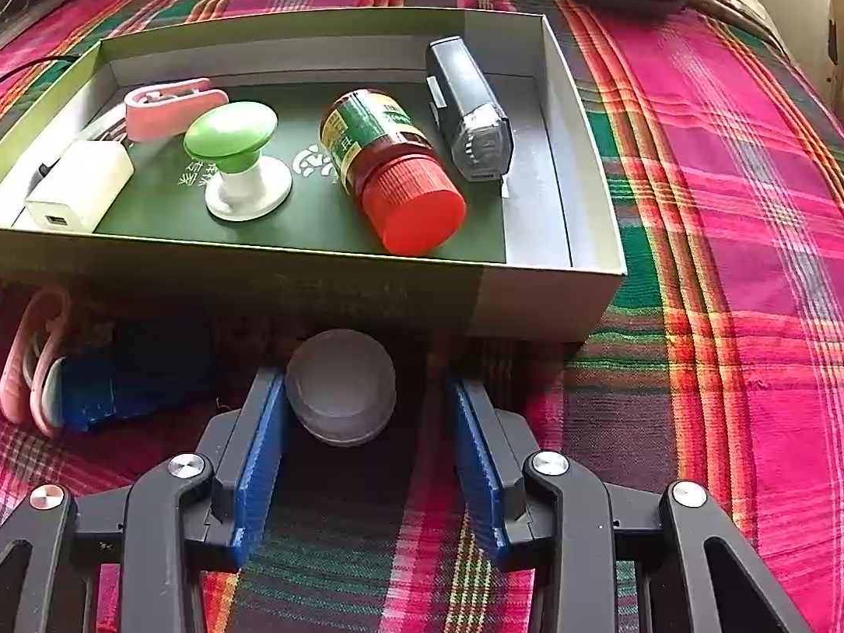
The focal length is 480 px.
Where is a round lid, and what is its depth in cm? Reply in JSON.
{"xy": [340, 387], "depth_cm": 11.6}
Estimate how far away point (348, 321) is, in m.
0.136
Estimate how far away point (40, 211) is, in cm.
16.2
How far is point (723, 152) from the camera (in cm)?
18.3
